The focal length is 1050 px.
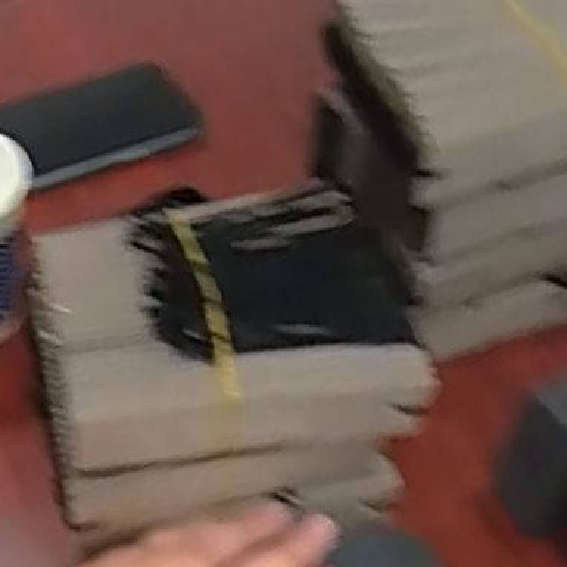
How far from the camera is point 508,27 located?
0.460 metres

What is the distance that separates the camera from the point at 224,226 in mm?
412

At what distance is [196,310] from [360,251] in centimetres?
7.5

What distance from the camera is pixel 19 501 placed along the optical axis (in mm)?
484

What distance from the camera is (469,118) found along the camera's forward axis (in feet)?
1.383

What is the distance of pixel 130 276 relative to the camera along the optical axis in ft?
1.272

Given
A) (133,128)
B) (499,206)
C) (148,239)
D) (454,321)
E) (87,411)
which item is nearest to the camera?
(87,411)

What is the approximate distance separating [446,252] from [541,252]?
0.194 feet

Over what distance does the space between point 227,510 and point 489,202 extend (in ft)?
0.555

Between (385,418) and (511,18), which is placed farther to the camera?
(511,18)

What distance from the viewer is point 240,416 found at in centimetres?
36.8

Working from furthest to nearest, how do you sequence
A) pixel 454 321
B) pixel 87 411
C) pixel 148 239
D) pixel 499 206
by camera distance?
1. pixel 454 321
2. pixel 499 206
3. pixel 148 239
4. pixel 87 411

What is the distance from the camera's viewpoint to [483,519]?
0.458 metres

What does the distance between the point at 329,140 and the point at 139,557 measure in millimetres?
223

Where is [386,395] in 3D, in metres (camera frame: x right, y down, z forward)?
(0.037, 0.040, 0.378)

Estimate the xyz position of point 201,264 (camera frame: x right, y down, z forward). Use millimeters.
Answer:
(-30, -7, 386)

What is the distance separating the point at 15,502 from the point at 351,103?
0.788 feet

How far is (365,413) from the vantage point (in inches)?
15.01

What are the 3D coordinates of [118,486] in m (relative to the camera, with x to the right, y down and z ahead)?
(-0.060, 0.074, 0.374)

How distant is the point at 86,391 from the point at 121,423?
0.017 metres

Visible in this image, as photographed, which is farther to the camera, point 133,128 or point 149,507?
point 133,128

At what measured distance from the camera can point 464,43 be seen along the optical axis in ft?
1.476

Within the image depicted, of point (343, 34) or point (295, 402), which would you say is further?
point (343, 34)
